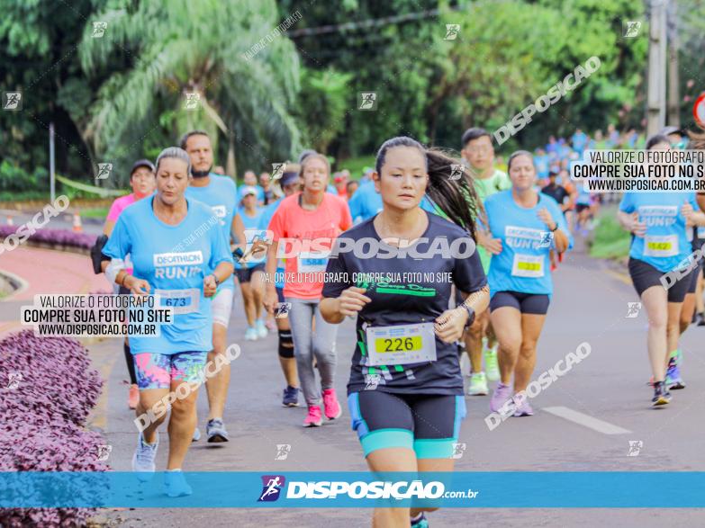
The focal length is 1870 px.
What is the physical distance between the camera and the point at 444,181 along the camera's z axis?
8361 millimetres

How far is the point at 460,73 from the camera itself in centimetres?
7234

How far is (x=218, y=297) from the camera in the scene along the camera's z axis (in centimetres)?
1302

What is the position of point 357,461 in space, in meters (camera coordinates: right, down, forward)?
(0.03, 1.22, 11.47)

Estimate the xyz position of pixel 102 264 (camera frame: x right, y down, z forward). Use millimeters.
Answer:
(-1745, 0, 13056)

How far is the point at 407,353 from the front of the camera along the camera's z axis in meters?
7.42

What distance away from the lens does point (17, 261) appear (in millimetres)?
34159

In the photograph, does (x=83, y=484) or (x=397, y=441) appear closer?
(x=397, y=441)

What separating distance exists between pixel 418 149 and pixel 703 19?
66315 millimetres

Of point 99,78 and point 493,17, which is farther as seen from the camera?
point 493,17

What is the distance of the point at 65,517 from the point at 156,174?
8.38ft

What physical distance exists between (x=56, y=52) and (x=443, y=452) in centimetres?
4770

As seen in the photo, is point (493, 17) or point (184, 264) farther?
point (493, 17)

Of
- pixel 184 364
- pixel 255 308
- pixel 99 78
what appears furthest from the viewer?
pixel 99 78

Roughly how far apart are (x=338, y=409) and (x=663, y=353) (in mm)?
2483

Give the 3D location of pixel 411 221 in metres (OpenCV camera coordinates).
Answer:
(0.24, -0.17, 7.64)

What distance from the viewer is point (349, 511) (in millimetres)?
9627

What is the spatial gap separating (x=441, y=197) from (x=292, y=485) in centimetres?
262

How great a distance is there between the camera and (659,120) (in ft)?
106

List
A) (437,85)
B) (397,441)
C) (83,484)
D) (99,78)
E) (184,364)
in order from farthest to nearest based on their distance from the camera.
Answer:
(437,85) > (99,78) > (184,364) > (83,484) > (397,441)

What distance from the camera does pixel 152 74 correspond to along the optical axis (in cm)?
4296

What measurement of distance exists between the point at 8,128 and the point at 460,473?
45.5m

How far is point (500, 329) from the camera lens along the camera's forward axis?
43.8 feet
